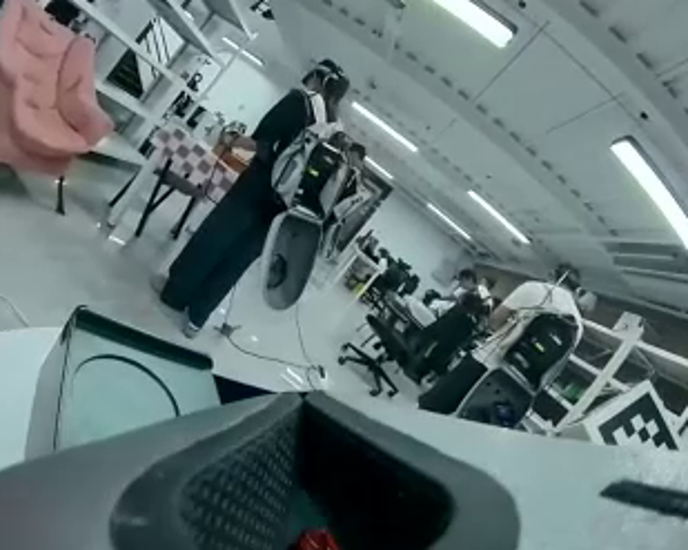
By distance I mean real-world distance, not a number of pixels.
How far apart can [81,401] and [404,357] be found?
2.848 metres

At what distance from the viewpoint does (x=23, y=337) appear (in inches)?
9.12

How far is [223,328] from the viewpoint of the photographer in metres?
1.975

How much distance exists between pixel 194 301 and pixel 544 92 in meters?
3.208

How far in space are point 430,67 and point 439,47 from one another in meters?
0.424

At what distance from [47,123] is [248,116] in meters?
3.998

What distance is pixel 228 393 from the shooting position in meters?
0.358

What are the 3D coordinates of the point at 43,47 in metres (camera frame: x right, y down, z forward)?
(-1.568, -1.164, 1.089)

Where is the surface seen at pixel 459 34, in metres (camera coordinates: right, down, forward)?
(1.111, -2.110, 2.520)

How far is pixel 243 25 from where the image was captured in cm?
259.0

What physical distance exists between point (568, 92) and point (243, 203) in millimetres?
2714

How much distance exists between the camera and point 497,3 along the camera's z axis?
75.49 inches

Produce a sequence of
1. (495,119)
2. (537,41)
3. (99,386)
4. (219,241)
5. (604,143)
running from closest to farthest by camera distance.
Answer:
(99,386), (219,241), (537,41), (604,143), (495,119)

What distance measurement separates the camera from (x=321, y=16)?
3.321 meters

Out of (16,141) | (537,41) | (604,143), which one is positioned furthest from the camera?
(604,143)

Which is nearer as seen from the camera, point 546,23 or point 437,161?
point 546,23

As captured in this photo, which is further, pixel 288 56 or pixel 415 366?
pixel 288 56

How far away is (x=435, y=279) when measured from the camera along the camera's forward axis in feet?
16.808

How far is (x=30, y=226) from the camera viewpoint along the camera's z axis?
3.902 ft

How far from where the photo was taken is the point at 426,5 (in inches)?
95.08

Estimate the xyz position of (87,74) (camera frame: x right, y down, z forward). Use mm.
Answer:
(-1429, -1104, 1343)

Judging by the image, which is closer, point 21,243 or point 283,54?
point 21,243

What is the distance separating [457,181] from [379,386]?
3.134m
